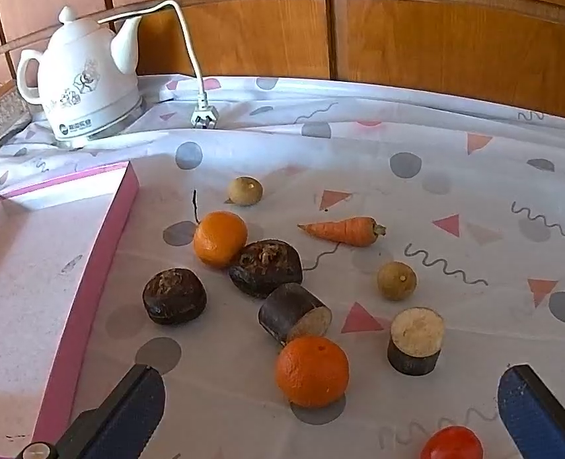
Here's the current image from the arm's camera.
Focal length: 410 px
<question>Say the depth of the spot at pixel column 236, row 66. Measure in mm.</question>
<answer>Maybe 554 millimeters.</answer>
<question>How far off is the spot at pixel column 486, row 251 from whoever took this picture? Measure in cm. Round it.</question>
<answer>I'd estimate 29 centimeters.</answer>
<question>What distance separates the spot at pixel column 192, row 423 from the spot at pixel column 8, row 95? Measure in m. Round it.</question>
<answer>I'd say 0.72 meters.</answer>
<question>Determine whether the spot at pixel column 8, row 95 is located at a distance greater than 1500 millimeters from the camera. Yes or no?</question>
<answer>no</answer>
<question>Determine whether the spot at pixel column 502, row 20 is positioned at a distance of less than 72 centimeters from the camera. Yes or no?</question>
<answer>yes</answer>
